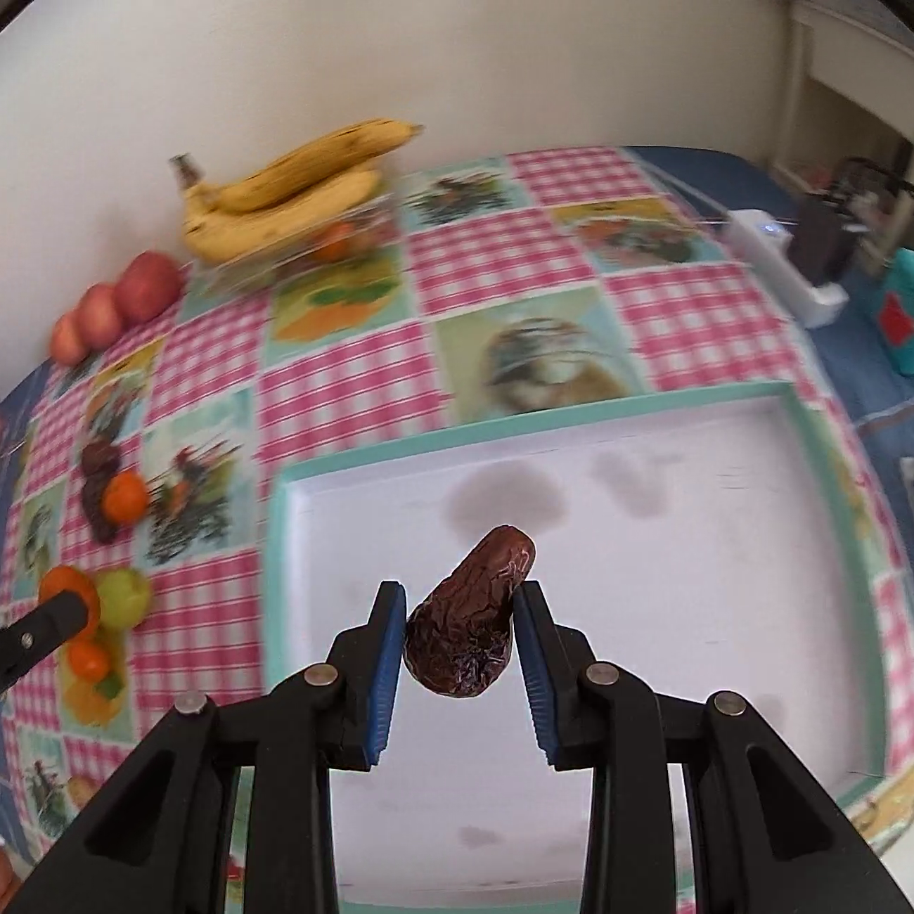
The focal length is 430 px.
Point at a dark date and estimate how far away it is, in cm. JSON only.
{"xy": [458, 633], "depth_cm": 11.8}
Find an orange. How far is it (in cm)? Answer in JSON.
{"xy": [126, 493], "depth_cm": 23.8}
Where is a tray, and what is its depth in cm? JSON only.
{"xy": [704, 503], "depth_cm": 19.7}
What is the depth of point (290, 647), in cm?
19.1
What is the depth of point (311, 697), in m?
0.068
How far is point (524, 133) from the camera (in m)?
0.347
